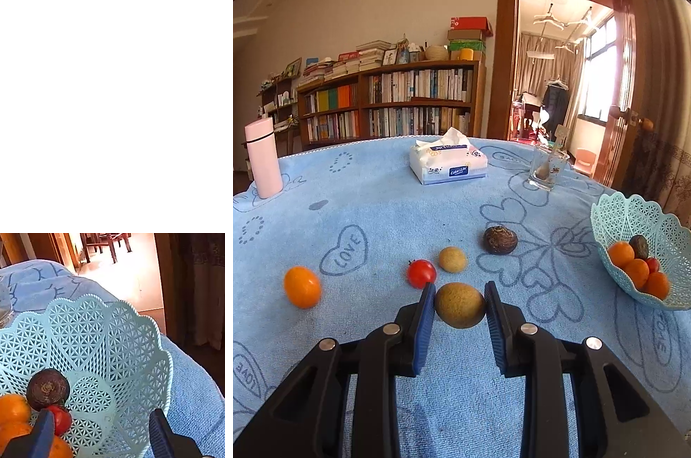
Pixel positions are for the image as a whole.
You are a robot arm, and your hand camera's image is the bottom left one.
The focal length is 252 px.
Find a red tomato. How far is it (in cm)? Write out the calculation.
Pixel: (61, 419)
Opposite edges: (57, 406), (65, 433)
Span in pixels = sqrt((65 - 57)^2 + (433 - 406)^2) = 28 px
Real span ≈ 2.3 cm
Depth = focal length * real span / span in pixels = 252 * 2.3 / 28 = 20.7 cm
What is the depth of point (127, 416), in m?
0.20
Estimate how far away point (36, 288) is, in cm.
44.8
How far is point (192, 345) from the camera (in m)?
1.19
